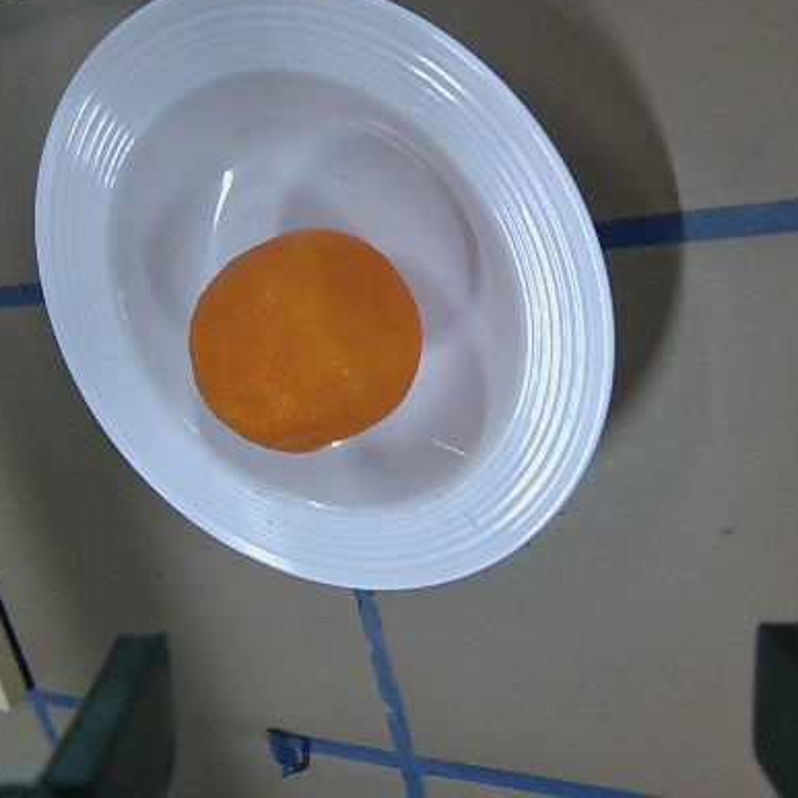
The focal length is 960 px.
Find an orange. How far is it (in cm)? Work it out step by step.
Location: (306, 333)
Opposite edges: (200, 393), (408, 289)
Apparent span = sqrt((408 - 200)^2 + (393 - 289)^2) = 233 px
Real span: about 7.6 cm
Distance = focal length * real span / apparent span = 960 * 7.6 / 233 = 31.3 cm
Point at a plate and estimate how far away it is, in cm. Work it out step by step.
Location: (254, 108)
Opposite edges: (142, 8), (506, 554)
Apparent span = sqrt((506 - 142)^2 + (554 - 8)^2) = 656 px
Real span: about 21.8 cm
Distance = focal length * real span / apparent span = 960 * 21.8 / 656 = 31.9 cm
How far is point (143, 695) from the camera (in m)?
0.130
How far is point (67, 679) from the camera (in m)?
0.527
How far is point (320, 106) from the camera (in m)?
0.313
